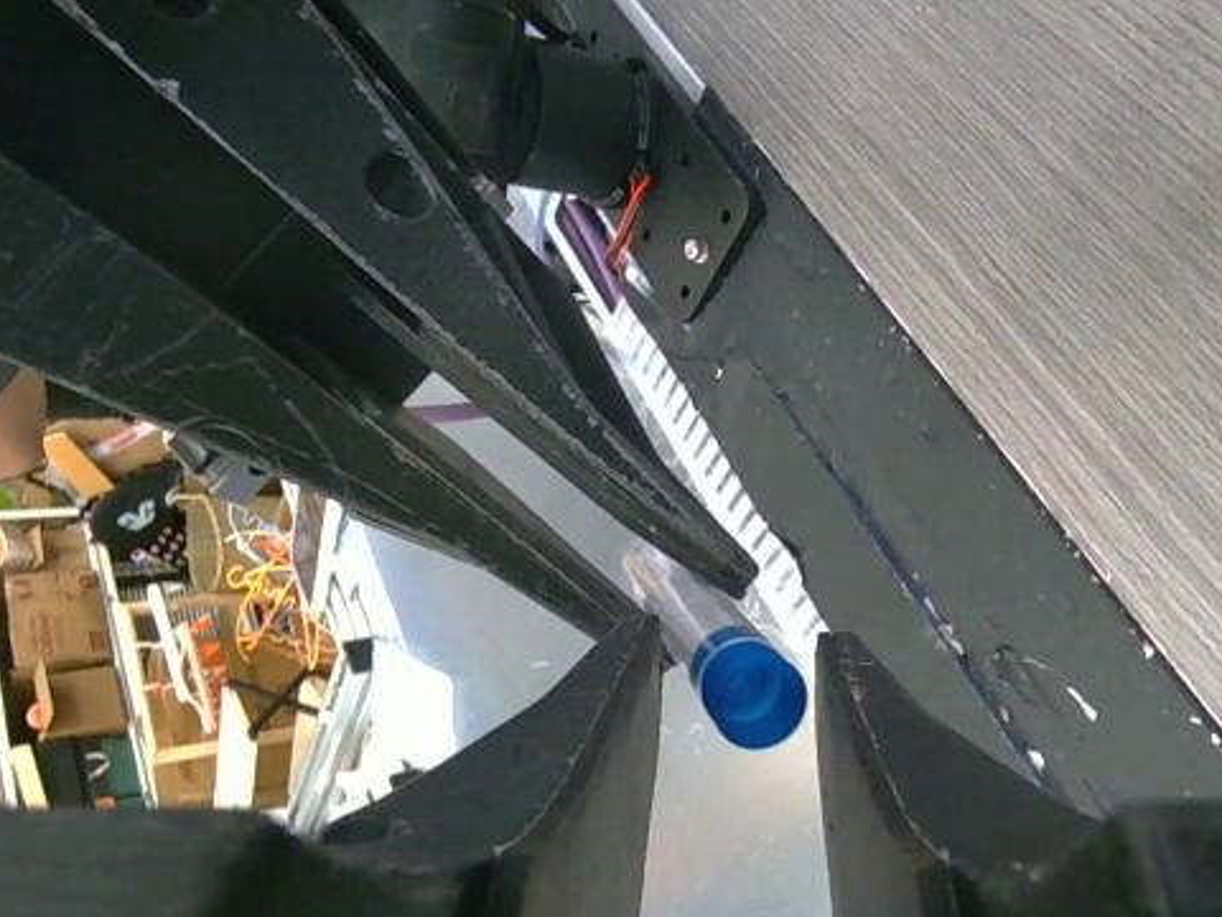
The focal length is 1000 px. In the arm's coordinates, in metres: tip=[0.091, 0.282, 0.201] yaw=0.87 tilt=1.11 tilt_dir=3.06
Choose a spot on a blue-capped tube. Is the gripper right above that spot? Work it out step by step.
Blue-capped tube: pixel (752, 689)
Spot straight below the gripper: (738, 648)
Gap right in the image: about 0.018 m
Gap up in the image: about -0.002 m
Image right, in the arm's axes = (cos(yaw), sin(yaw)) = (cos(0.87), sin(0.87)) = (0.645, 0.764)
Image up, in the arm's axes = (-sin(yaw), cos(yaw)) = (-0.764, 0.645)
Move = gap right * image right + gap up * image up = 0.018 * (0.645, 0.764) + (-0.002) * (-0.764, 0.645) = (0.013, 0.012) m
New position = tip + move = (0.091, 0.282) + (0.013, 0.012) = (0.104, 0.294) m
Length of the move = sqrt(0.013^2 + 0.012^2) = 0.018 m
Lined up (within 0.02 m)? 0.018 < 0.02, so yes
